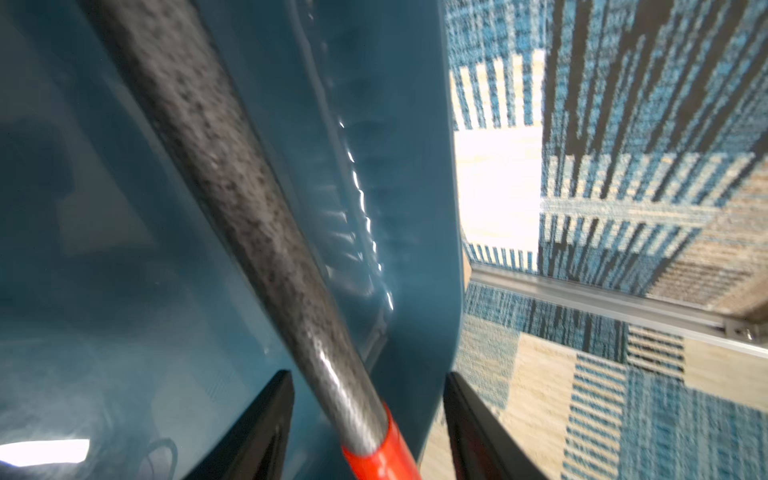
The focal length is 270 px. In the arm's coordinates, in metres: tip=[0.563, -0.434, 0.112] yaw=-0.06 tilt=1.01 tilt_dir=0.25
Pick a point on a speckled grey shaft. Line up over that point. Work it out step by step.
Speckled grey shaft: at (156, 37)
Where the gripper would land: (356, 377)
Gap right in the picture ≈ -0.043 m
Gap up in the picture ≈ 0.095 m
Picture right, in the arm's axes = (cos(yaw), sin(yaw)) = (cos(-0.06), sin(-0.06)) = (0.998, -0.060)
Picture up, in the arm's axes = (-sin(yaw), cos(yaw)) = (0.060, 0.998)
Move = gap right × picture right + gap up × picture up = -0.043 × (0.998, -0.060) + 0.095 × (0.060, 0.998) = (-0.037, 0.097) m
Target = tip + move = (0.563, -0.434) + (-0.037, 0.097) = (0.526, -0.337) m
Distance to move = √((-0.037)² + 0.097²) = 0.104 m
Lined up before the move (within 0.02 m)? 0.104 ≥ 0.02, so no
